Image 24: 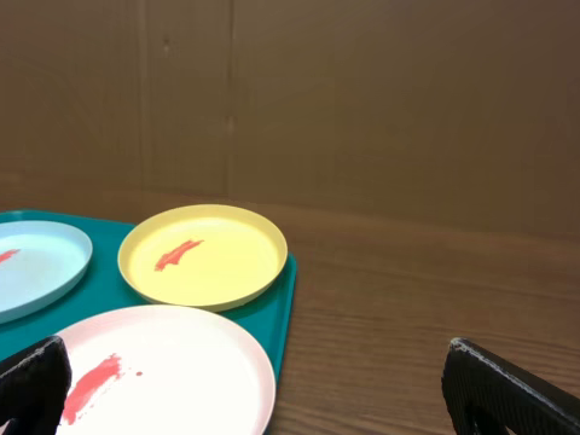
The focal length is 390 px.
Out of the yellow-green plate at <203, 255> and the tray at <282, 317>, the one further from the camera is the yellow-green plate.
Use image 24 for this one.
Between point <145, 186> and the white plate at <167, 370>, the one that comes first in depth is the white plate at <167, 370>.
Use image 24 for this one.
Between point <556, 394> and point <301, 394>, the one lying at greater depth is point <301, 394>.
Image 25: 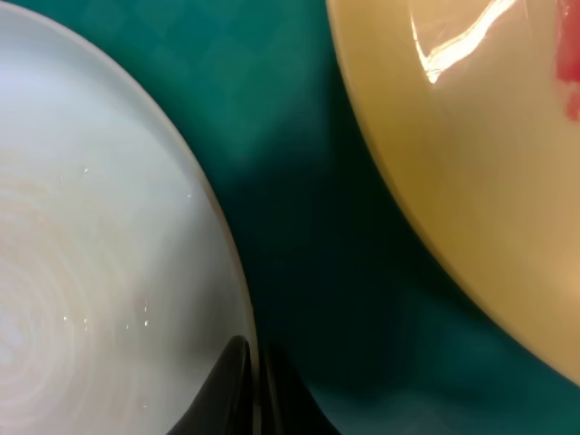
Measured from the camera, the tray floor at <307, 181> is 10 cm away.
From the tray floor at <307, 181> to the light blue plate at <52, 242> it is 8 cm.
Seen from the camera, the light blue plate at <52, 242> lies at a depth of 11 cm.
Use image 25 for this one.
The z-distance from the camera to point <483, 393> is 10 cm.
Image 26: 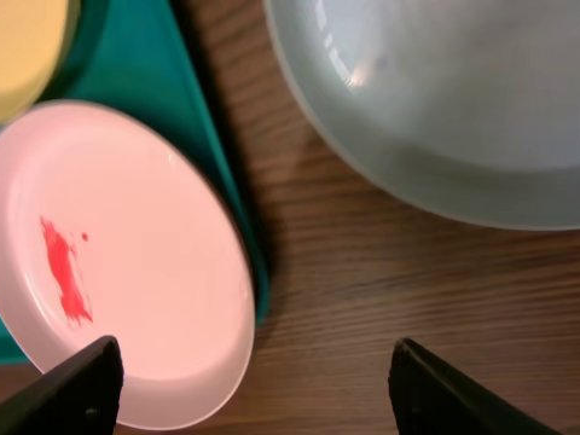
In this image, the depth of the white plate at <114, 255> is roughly 22 cm.
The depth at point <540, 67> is 14 cm.
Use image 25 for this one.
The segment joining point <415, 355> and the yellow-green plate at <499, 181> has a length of 5 cm.
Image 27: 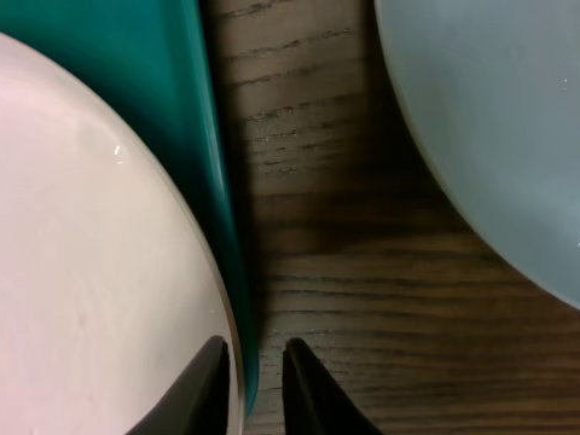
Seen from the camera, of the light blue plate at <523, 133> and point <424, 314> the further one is point <424, 314>.
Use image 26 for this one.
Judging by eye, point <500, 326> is 19 cm from the camera.
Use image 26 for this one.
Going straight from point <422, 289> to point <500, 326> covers 4 cm.
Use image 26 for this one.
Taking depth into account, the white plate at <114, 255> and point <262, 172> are 10 cm apart.
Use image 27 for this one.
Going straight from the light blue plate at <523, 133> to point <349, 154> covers 4 cm.
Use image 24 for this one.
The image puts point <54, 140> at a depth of 65 cm.
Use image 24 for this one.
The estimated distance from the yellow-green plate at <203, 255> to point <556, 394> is 41 cm.
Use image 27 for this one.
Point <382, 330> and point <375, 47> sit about 8 cm from each other.
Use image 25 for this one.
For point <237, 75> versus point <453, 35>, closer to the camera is point <453, 35>.
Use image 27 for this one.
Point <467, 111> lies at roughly 10 cm from the camera.
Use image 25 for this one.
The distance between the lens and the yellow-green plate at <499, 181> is 8 cm.
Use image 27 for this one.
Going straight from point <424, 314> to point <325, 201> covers 5 cm.
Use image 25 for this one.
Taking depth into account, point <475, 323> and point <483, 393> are 2 cm apart.
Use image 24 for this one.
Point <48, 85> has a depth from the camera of 61 cm.
